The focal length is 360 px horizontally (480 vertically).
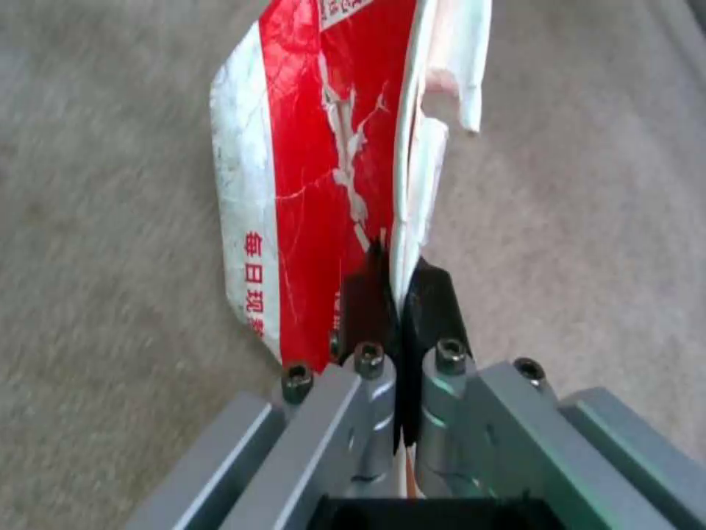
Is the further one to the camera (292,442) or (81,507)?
(81,507)

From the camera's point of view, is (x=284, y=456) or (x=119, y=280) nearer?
(x=284, y=456)

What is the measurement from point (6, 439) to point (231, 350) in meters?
0.071

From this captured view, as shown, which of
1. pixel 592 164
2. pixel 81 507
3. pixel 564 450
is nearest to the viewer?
pixel 564 450

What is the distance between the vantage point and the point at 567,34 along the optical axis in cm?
33.0

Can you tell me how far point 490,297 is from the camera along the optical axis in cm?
22.8

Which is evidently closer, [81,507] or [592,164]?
[81,507]

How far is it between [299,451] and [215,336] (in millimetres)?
94

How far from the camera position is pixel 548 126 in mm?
292

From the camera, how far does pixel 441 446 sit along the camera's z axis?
0.305 feet

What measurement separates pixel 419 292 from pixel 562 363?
0.638ft

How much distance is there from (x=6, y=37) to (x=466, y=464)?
0.622 feet

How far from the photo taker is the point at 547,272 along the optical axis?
0.854ft

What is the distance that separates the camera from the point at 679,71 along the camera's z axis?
1.477 ft

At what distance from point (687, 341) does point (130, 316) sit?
1.518 feet

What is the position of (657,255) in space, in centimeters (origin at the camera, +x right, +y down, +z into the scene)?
(29.6, -0.7, 34.7)

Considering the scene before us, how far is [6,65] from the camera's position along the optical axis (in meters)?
0.130

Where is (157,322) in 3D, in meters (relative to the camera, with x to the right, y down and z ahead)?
(-0.077, 0.017, 0.139)

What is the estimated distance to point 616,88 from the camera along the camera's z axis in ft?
1.188

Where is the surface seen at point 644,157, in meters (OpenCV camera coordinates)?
(0.300, -0.083, 0.368)

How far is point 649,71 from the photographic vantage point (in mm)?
407

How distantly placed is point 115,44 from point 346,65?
100 millimetres

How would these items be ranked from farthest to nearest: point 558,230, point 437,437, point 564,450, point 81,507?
point 558,230 > point 81,507 > point 437,437 > point 564,450
